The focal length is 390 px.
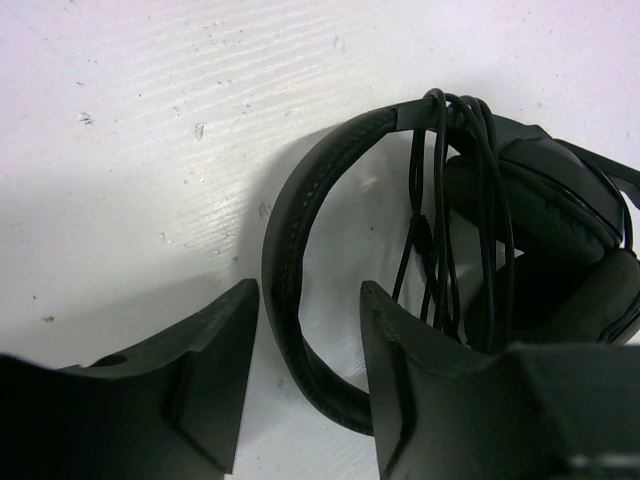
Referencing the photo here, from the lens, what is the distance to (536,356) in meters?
0.035

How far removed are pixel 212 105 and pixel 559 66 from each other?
23.1cm

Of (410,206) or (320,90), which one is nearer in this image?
(320,90)

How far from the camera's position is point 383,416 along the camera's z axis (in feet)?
0.312

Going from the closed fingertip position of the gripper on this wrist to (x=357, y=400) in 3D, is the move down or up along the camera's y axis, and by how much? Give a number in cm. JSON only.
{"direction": "down", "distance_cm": 5.1}

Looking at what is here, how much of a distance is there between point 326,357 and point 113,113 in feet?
0.477

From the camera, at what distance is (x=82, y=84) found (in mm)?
154

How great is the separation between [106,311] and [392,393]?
12.8 cm

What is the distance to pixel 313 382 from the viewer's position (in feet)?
0.517

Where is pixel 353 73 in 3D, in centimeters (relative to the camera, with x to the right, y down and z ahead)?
(1.6, -8.8, 20.0)

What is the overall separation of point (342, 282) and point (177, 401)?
0.134 metres

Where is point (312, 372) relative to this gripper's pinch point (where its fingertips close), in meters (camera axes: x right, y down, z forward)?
(0.002, 0.035, 0.009)

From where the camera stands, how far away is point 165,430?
0.212 ft

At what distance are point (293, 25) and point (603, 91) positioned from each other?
0.231 meters

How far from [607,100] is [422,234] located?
190 millimetres

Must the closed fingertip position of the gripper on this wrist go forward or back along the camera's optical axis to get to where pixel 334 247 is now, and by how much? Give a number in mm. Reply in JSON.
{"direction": "forward", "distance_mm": 47}

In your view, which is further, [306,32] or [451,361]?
[306,32]

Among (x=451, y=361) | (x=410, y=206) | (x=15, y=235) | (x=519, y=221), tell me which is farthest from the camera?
(x=410, y=206)

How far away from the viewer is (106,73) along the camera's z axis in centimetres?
15.8

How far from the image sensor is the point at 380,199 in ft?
0.677

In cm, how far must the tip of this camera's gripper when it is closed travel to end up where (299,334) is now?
1.9

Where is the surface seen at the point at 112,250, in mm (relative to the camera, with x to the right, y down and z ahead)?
(-86, 2, 159)

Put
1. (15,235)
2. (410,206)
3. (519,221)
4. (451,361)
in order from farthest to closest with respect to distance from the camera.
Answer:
(410,206), (519,221), (15,235), (451,361)

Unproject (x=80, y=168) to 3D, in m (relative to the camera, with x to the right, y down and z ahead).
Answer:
(-0.097, -0.031, 0.154)

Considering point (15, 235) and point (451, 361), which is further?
point (15, 235)

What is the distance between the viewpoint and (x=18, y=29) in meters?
0.147

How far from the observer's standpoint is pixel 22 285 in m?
0.147
